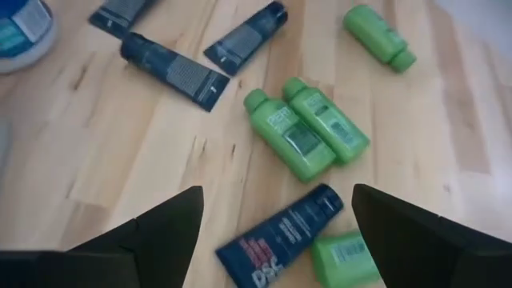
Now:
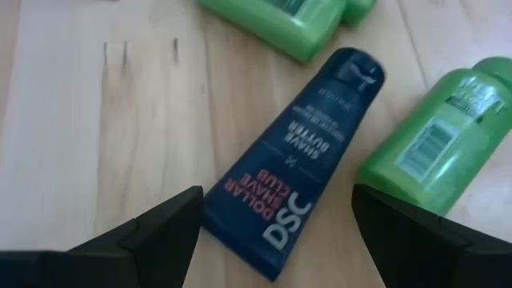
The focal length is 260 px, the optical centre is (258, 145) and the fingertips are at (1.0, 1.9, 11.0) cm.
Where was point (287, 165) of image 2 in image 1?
[276, 240]
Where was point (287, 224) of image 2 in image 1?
[266, 272]
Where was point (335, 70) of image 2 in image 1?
[316, 197]
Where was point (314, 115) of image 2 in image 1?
[297, 218]
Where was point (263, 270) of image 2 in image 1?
out of view
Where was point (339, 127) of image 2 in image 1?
[310, 230]
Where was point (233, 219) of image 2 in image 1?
[238, 261]
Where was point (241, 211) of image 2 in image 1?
[243, 257]
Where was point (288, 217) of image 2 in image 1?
[267, 268]
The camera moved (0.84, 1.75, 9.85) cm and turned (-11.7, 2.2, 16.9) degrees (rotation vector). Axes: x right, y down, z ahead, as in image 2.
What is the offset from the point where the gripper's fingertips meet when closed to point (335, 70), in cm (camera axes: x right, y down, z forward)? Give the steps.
Match in image 1: (316, 197)
Lens distortion: small
Without the rotation = (316, 197) rotated by (11.7, -2.2, -16.9) degrees = (310, 127)
Disparity in y = 127 - 70 = 57 px
Pixels from centre = 127 - 145 = -18 px
Depth = (focal length · move down - pixels from centre · move ahead) / disparity = (260 · 1.75 - (-18) · 9.85) / 57 = (455 - (-177.3)) / 57 = 632.3 / 57 = 11.1 cm
Right of the camera = (x - centre x) · depth / focal length = (335 - 258) · 11.1 / 260 = 3.3 cm
Down from the camera = (y - centre y) · depth / focal length = (70 - 145) · 11.1 / 260 = -3.2 cm
From the fingertips = (right, down, depth) - fingertips = (3.3, -3.2, 11.1) - (1.0, 1.9, 11.0) = (2.3, -5.1, 0.1) cm
Would the fingertips close on that exact spot? no
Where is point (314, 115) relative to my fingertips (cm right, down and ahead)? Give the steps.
Match in image 1: (297, 218)
Lens distortion: small
Without the rotation = (297, 218) rotated by (11.7, -2.2, -16.9) degrees = (297, 151)
Disparity in y = 151 - 115 = 36 px
Pixels from centre = 151 - 145 = 6 px
Depth = (focal length · move down - pixels from centre · move ahead) / disparity = (260 · 1.75 - 6 · 9.85) / 36 = (455 - 59.1) / 36 = 395.9 / 36 = 11.0 cm
Right of the camera = (x - centre x) · depth / focal length = (314 - 258) · 11.0 / 260 = 2.4 cm
Down from the camera = (y - centre y) · depth / focal length = (115 - 145) · 11.0 / 260 = -1.3 cm
From the fingertips = (right, down, depth) - fingertips = (2.4, -1.3, 11.0) - (1.0, 1.9, 11.0) = (1.4, -3.2, 0.0) cm
Would the fingertips close on that exact spot? no
